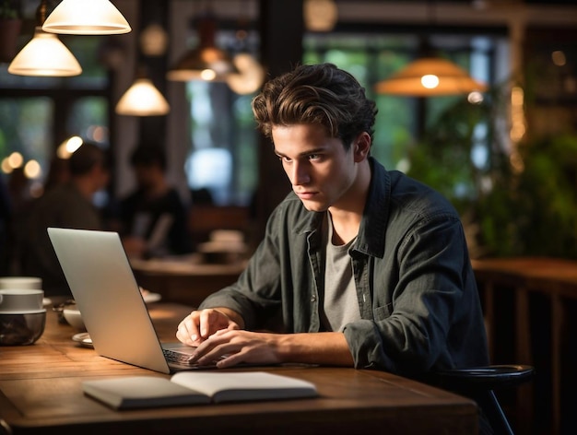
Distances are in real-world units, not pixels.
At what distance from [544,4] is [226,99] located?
4.18 meters

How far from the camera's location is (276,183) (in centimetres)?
821

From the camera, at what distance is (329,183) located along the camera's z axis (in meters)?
3.59

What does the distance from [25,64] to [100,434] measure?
269cm

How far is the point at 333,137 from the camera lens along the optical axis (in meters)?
3.58

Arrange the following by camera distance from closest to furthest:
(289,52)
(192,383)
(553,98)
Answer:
1. (192,383)
2. (289,52)
3. (553,98)

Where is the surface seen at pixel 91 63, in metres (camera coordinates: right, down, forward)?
(-2.47, -1.94, 17.90)

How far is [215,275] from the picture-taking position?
8236 millimetres

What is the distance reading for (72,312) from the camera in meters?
4.23

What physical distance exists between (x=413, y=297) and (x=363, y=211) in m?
0.45

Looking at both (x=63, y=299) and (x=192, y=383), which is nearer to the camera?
(x=192, y=383)

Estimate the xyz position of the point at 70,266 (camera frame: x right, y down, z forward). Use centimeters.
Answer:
(-53, 12, 348)

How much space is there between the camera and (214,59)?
8928 millimetres

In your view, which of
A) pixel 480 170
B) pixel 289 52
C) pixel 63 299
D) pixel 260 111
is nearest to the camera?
pixel 260 111

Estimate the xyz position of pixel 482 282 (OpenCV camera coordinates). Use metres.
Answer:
(1.09, 0.36, 7.99)

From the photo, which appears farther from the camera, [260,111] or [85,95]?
[85,95]

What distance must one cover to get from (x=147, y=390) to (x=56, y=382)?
16.1 inches

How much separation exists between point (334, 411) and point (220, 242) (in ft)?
24.6

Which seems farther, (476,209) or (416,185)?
(476,209)

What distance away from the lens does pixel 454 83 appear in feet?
27.7

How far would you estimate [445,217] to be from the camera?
3.60 metres

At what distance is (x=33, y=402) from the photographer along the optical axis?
261 cm

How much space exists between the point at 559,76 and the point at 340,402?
15046mm
